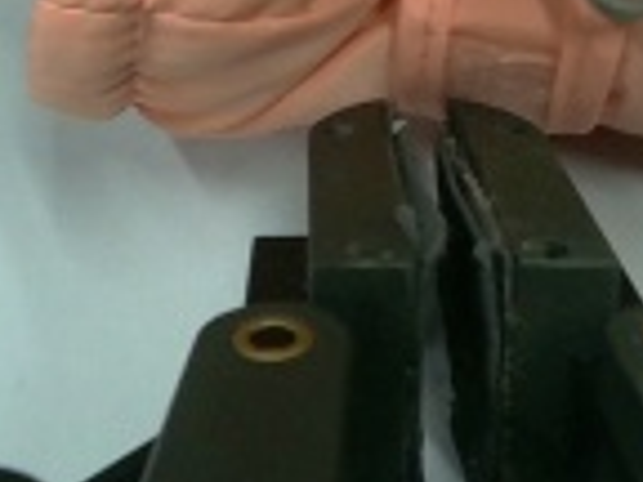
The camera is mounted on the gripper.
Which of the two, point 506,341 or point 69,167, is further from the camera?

Point 69,167.

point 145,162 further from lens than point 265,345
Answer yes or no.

Yes.

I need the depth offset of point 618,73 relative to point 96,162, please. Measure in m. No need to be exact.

About -0.04 m.

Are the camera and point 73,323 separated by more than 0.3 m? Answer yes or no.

No.

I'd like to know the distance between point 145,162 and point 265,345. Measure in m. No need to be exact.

About 0.07 m.

